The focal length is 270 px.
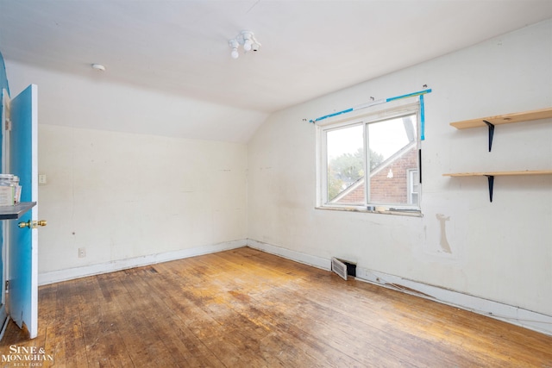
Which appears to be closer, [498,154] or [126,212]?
[498,154]

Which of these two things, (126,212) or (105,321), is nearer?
(105,321)

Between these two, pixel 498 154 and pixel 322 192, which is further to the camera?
pixel 322 192

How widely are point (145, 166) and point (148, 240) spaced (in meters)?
1.17

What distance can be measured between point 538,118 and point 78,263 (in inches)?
209

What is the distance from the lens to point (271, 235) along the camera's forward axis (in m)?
4.86

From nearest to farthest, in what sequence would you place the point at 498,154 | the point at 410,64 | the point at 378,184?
the point at 498,154 < the point at 410,64 < the point at 378,184

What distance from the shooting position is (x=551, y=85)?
7.07 feet

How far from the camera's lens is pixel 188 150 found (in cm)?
466

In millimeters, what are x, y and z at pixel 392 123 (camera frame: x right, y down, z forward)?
(1445, -752, 3307)

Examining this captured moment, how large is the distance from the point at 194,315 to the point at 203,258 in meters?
2.00

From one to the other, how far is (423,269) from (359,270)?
0.79 m

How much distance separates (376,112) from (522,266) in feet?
6.92

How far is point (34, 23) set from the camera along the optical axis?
2.04m

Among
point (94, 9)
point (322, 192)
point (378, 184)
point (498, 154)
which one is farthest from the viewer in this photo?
point (322, 192)

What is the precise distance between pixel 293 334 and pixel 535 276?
2082 millimetres

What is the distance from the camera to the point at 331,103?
12.5 feet

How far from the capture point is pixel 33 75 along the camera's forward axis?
2838 millimetres

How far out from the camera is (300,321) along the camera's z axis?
7.89 ft

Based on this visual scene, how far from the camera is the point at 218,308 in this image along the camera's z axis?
268 centimetres

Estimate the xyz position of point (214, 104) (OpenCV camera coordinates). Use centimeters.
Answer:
(-96, -124, 414)

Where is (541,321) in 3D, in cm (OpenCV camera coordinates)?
(218, 113, 218)

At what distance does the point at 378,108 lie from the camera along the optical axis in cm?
329
